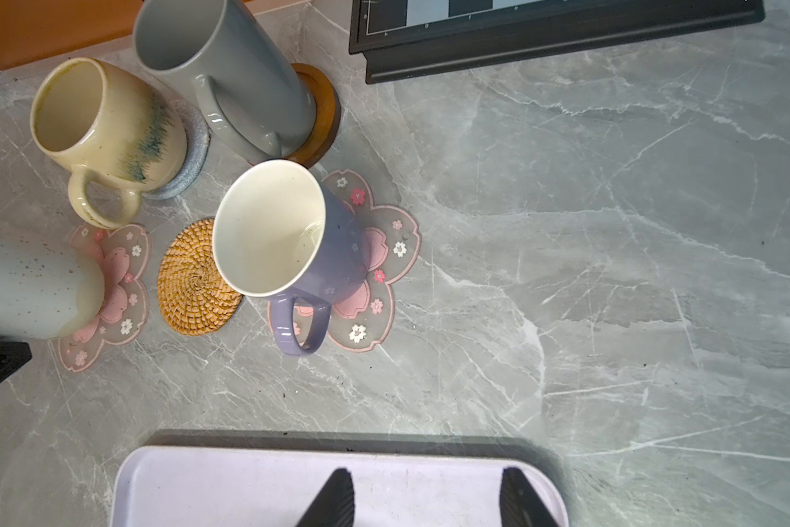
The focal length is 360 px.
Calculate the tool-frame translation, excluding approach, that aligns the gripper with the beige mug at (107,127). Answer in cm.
26.6 to the left, 6.2 up
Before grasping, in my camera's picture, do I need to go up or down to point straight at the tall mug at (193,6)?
up
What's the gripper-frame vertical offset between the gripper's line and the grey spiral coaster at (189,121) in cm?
5.9 up
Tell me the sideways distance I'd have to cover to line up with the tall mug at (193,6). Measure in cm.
17.4 to the left
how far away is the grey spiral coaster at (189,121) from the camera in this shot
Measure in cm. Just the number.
39.1
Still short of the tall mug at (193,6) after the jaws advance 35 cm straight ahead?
no
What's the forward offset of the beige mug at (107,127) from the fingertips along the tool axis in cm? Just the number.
25.4
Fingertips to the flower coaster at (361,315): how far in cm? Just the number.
21.8
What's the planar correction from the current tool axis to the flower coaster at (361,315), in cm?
5.8 to the left, 7.1 down
